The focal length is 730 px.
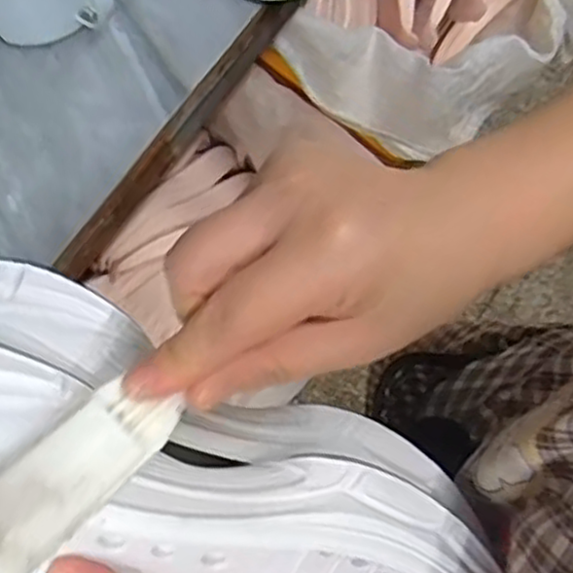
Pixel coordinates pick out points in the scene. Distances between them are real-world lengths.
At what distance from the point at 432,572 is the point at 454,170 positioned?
148 mm

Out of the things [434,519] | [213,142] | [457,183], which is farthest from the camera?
[213,142]

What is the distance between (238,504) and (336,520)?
0.119ft

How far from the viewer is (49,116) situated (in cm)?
46.3

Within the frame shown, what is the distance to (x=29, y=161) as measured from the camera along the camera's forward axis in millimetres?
457

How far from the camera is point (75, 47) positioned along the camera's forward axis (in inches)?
18.62

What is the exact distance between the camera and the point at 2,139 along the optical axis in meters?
0.461

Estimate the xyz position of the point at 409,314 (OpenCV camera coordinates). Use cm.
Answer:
(3.8, 0.9, 23.2)

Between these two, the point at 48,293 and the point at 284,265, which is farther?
the point at 48,293

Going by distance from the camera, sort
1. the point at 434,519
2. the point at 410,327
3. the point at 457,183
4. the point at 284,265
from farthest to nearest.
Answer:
1. the point at 434,519
2. the point at 457,183
3. the point at 410,327
4. the point at 284,265

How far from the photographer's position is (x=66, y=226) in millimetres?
452

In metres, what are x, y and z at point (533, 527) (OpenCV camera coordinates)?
(0.087, 0.086, 0.266)

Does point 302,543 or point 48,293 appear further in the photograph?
point 48,293

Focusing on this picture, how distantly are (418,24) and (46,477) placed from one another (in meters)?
0.859

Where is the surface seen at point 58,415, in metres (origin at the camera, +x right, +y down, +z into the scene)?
(-0.077, 0.043, 0.243)

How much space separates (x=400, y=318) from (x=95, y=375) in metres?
0.118

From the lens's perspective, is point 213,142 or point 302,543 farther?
point 213,142

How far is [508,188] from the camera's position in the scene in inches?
10.85

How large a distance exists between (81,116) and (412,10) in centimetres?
59.8

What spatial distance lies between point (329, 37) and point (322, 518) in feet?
2.239

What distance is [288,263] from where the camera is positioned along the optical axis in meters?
0.209

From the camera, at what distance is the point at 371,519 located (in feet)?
0.893

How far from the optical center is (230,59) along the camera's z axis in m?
0.487
